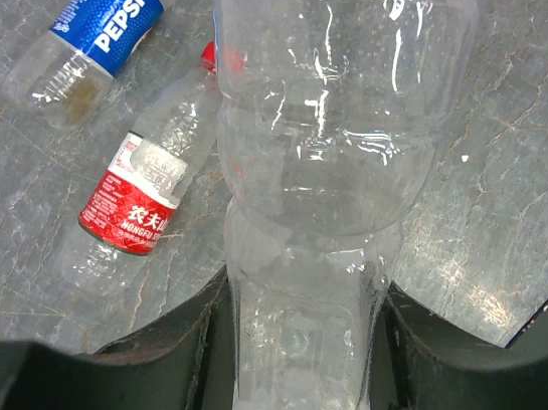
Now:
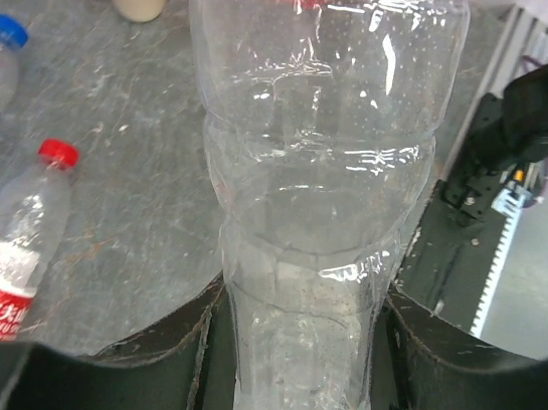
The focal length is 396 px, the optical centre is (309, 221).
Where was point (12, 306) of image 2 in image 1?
[156, 216]
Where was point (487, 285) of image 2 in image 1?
out of view
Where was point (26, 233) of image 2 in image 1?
[179, 143]
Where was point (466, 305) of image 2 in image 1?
out of view
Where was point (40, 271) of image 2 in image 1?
[185, 183]
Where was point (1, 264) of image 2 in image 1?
[153, 171]
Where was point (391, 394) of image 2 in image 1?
on the gripper
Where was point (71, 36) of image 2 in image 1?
out of view
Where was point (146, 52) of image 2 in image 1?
out of view
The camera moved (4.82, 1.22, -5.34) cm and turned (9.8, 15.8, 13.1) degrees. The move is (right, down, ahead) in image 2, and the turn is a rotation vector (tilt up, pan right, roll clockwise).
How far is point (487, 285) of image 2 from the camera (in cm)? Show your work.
Same point in image 1: out of view, so can't triangulate
Estimated depth ≈ 50.0 cm
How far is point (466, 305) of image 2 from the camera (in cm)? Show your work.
Same point in image 1: out of view, so can't triangulate
Estimated depth ≈ 48.4 cm
